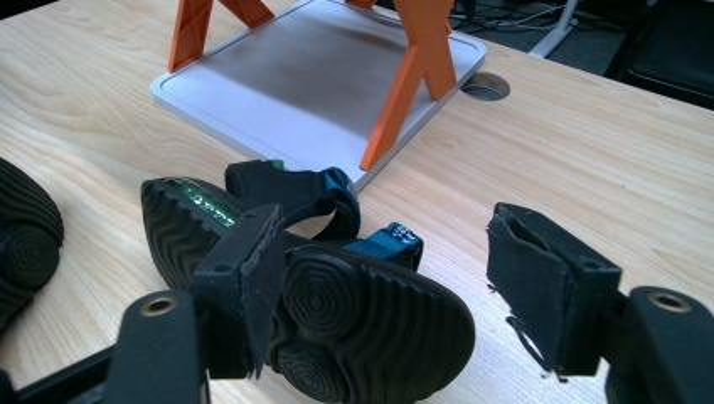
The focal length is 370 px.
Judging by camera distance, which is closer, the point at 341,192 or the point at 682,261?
the point at 341,192

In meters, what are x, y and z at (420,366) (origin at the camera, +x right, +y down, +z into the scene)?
(0.021, 0.053, 0.119)

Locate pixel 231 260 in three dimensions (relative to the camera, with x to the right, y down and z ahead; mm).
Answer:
(-24, 11, 72)

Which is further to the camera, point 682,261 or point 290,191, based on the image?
point 682,261

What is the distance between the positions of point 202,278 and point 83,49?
1.585ft

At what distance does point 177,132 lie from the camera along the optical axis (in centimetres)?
31.9

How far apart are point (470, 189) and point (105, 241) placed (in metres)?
0.261

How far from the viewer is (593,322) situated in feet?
0.235

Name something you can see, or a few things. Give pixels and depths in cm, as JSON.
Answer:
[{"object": "sole", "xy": [354, 317], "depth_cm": 11.3}]

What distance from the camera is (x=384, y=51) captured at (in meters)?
0.382

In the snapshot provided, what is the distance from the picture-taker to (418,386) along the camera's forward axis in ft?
0.410

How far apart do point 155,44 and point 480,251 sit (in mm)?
417

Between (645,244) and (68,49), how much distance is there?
584 millimetres

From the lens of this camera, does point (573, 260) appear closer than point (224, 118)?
Yes

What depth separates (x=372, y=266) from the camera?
10.7cm

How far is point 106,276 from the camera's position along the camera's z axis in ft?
0.761

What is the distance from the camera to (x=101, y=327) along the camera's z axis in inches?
8.32

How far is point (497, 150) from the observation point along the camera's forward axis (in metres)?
0.299
